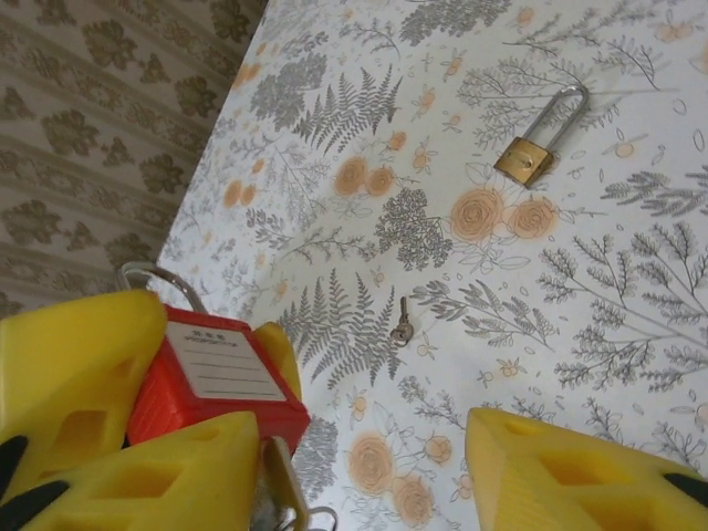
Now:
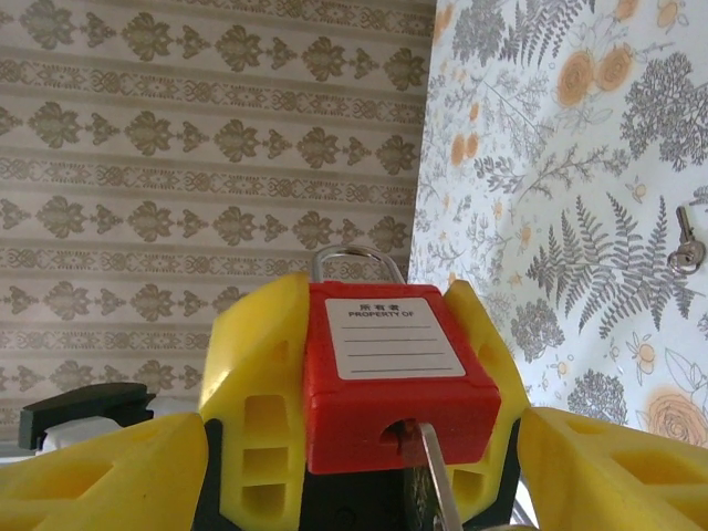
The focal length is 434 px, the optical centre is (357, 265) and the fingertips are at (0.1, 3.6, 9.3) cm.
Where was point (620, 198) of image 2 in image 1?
[364, 279]
